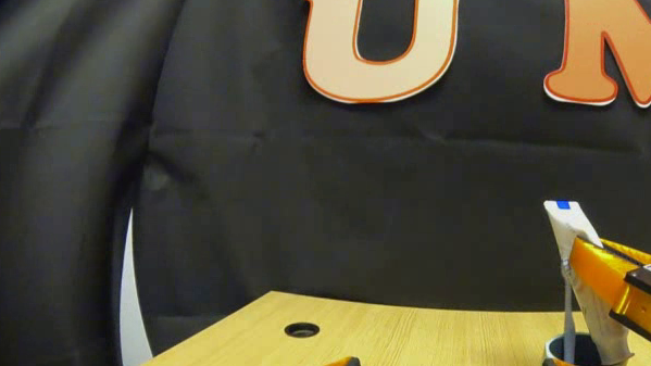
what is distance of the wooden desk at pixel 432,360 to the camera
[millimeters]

~393 millimeters

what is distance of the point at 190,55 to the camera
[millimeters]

~634 millimeters

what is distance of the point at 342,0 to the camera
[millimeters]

~568 millimeters

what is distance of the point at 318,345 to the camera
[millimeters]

~466 millimeters

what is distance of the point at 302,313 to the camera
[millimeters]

~588 millimeters

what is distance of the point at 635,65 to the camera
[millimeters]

~358 millimeters

